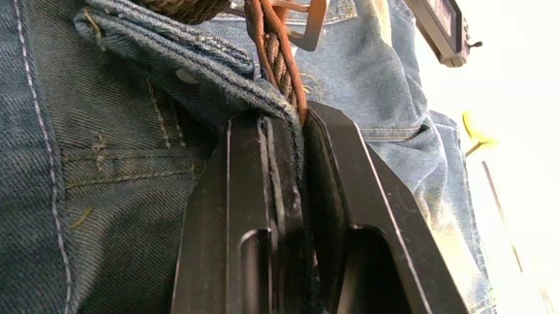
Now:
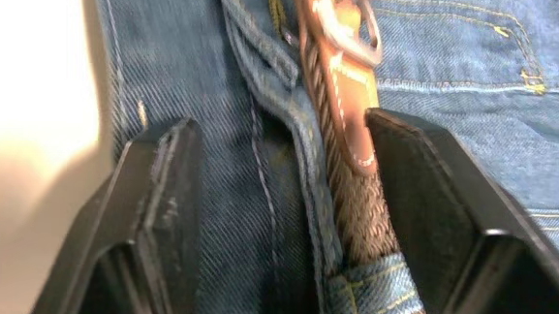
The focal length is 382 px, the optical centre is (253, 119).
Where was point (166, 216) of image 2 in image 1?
on the gripper
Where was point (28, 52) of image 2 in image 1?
out of view
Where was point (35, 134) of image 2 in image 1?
out of view
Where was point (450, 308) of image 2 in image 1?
on the gripper
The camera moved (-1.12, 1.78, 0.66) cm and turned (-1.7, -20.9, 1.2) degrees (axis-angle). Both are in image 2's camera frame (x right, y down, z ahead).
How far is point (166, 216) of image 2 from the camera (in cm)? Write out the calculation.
Same point in image 1: it moves with the camera, so can't triangulate
Depth ~ 6.3 cm
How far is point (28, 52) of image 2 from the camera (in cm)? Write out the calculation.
Same point in image 1: out of view, so can't triangulate
Depth ~ 10.7 cm
